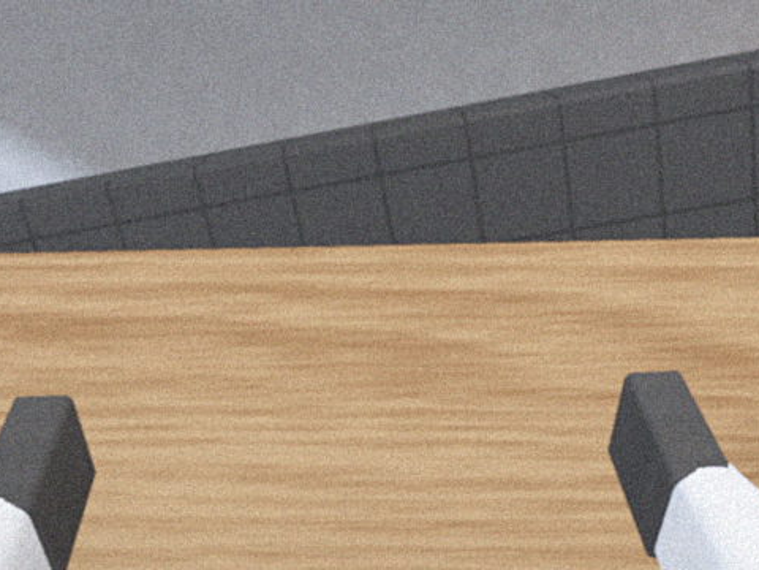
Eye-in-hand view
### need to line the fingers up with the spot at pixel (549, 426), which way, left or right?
right

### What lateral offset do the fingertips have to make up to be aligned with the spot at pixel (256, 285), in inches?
1.2 inches to the left

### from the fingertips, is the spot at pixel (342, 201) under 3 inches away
no

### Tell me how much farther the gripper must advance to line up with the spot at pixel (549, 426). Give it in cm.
approximately 9.4 centimeters

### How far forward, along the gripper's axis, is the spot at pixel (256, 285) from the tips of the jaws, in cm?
approximately 11.4 centimeters

